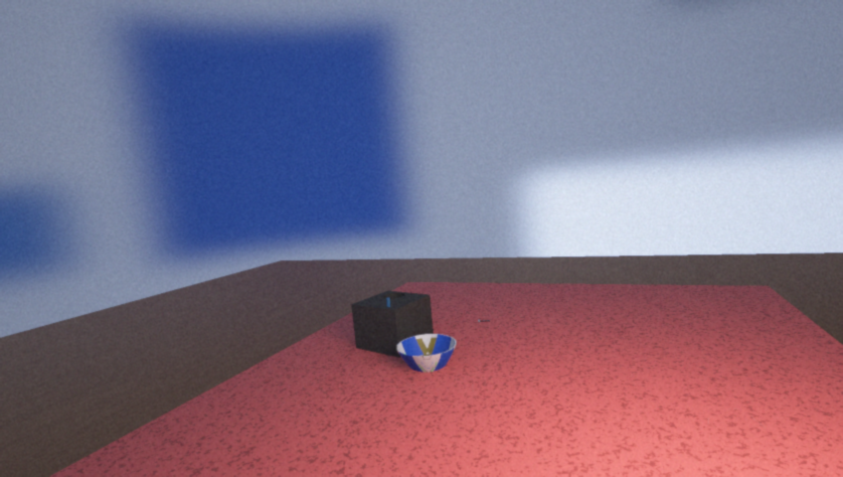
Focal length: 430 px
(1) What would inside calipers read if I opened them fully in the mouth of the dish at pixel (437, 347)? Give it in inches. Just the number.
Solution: 3.3
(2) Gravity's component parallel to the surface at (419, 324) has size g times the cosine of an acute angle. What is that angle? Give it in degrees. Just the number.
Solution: 0
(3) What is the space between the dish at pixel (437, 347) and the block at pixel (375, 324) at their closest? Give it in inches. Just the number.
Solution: 0.4
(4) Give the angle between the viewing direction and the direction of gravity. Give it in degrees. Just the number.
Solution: 83
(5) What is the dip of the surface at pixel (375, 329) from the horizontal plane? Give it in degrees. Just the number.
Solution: 90
